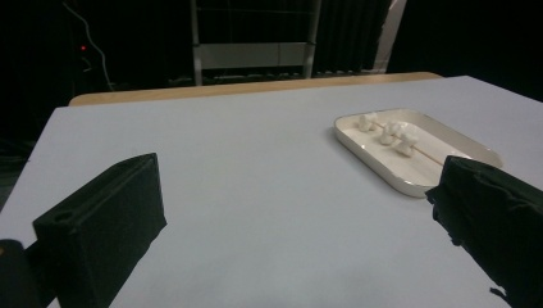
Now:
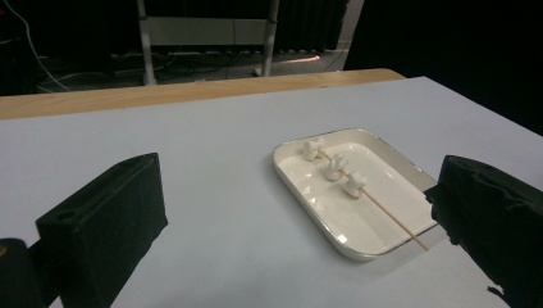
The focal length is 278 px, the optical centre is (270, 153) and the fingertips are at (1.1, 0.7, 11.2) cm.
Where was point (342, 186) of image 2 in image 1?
[396, 148]
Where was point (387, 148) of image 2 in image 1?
[434, 122]
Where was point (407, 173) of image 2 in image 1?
[456, 143]
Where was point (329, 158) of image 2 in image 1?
[383, 127]
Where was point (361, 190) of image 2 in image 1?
[414, 148]
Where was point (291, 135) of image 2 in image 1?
[346, 113]
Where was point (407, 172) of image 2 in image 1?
[456, 142]
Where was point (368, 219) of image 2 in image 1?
[422, 171]
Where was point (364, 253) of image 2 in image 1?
[422, 186]
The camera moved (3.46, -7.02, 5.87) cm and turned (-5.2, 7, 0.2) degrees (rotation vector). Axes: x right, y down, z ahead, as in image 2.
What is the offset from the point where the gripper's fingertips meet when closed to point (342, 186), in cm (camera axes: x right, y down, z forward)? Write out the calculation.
Same point in image 1: (396, 148)
Lens distortion: small
Corrected for the turn = (396, 148) rotated by (5.2, -7, -0.2) degrees = (358, 123)
Shift in y = 123 − 186 = -63 px
Pixels from centre = 123 − 153 = -30 px
Depth = (focal length × move down − pixels from centre × move ahead) ÷ shift = (278 × (-7.02) − (-30) × 5.87) ÷ (-63) = (-1951.56 − (-176.1)) ÷ (-63) = -1775.46 ÷ (-63) = 28.2 cm
Right of the camera = (x − centre x) × depth ÷ focal length = (342 − 270) × 28.2 ÷ 278 = 7.3 cm
Down from the camera = (y − centre y) × depth ÷ focal length = (186 − 153) × 28.2 ÷ 278 = 3.3 cm
Offset = (right, down, depth) − fingertips = (7.3, 3.3, 28.2) − (1.1, 0.7, 11.2) = (6.2, 2.6, 17.0) cm
Would closing now pinch that exact spot? no
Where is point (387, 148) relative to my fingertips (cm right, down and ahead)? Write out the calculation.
Same point in image 1: (434, 122)
Lens distortion: small
Corrected for the turn = (434, 122) rotated by (5.2, -7, -0.2) degrees = (393, 98)
Shift in y = 98 − 148 = -50 px
Pixels from centre = 98 − 153 = -55 px
Depth = (focal length × move down − pixels from centre × move ahead) ÷ shift = (278 × (-7.02) − (-55) × 5.87) ÷ (-50) = (-1951.56 − (-322.85)) ÷ (-50) = -1628.71 ÷ (-50) = 32.6 cm
Right of the camera = (x − centre x) × depth ÷ focal length = (387 − 270) × 32.6 ÷ 278 = 13.7 cm
Down from the camera = (y − centre y) × depth ÷ focal length = (148 − 153) × 32.6 ÷ 278 = -0.6 cm
Offset = (right, down, depth) − fingertips = (13.7, -0.6, 32.6) − (1.1, 0.7, 11.2) = (12.6, -1.3, 21.4) cm
Would closing now pinch that exact spot? no
